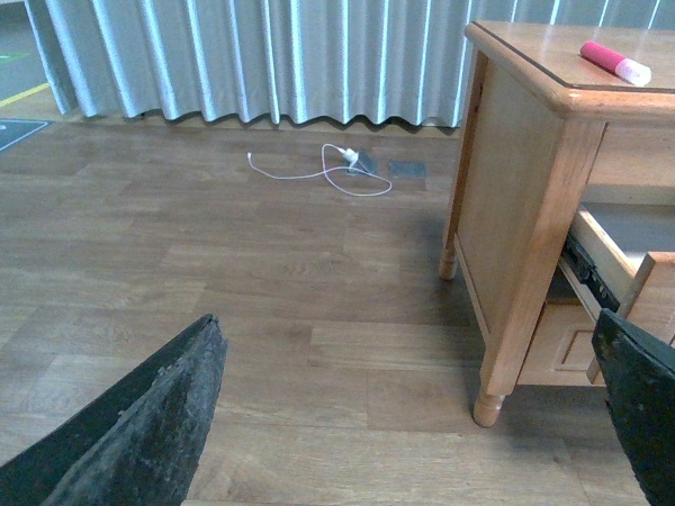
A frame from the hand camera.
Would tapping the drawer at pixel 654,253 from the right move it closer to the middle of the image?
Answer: yes
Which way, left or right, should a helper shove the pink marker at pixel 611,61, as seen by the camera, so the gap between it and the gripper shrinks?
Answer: left
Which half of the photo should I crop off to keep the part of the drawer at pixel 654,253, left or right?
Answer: left
